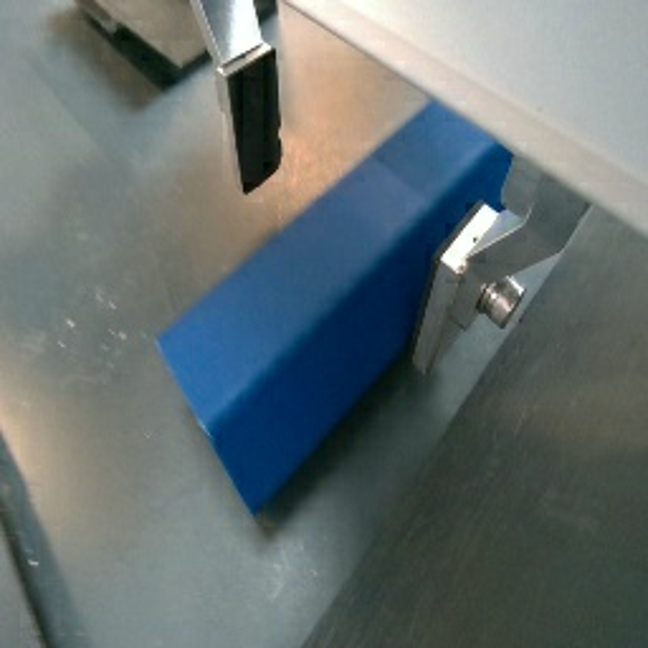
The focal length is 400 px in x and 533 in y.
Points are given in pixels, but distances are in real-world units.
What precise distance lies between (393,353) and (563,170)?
0.256 ft

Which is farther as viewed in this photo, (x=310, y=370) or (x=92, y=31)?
(x=92, y=31)

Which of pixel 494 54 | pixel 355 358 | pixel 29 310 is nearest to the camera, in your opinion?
pixel 494 54

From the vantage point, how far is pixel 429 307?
4.65 inches

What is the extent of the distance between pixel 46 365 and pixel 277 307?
10.8 cm

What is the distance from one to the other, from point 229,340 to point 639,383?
10.1 cm

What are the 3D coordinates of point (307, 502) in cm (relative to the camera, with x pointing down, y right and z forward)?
(4.3, -0.3, 12.8)

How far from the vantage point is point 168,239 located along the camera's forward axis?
7.04 inches

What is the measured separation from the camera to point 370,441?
13.5 cm

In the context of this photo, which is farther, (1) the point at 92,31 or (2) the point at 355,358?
(1) the point at 92,31

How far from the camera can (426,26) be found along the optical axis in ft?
0.23

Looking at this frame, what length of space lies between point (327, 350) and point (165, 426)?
0.225 ft

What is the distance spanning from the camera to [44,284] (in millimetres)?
171

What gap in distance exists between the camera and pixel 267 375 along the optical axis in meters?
0.10

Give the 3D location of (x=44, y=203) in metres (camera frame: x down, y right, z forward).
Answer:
(-0.045, -0.134, 0.193)

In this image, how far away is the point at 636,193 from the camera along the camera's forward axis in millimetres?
55

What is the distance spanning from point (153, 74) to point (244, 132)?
0.12 metres

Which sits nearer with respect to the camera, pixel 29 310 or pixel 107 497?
pixel 107 497

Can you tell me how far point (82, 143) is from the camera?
21.1 centimetres

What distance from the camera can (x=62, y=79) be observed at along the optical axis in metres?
0.24

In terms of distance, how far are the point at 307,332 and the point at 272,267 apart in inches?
0.85

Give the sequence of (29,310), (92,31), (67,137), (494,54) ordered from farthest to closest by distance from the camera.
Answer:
(92,31) > (67,137) > (29,310) > (494,54)

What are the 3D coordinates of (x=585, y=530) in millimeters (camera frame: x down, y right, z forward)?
(31, 54, 78)
